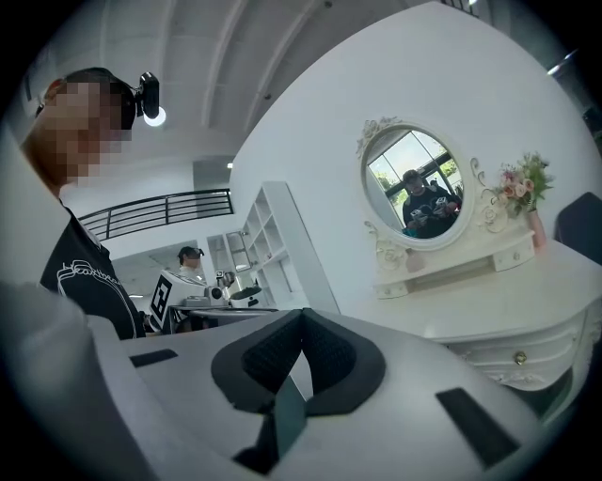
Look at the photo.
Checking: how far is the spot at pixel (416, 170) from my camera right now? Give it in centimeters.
about 54 cm

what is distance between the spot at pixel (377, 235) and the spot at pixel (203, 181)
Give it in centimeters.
about 463 cm

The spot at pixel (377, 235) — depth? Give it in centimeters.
about 73 cm

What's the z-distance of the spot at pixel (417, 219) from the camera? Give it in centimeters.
about 59 cm

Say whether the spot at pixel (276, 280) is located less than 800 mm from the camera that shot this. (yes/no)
no

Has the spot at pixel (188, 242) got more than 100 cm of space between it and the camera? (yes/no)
yes

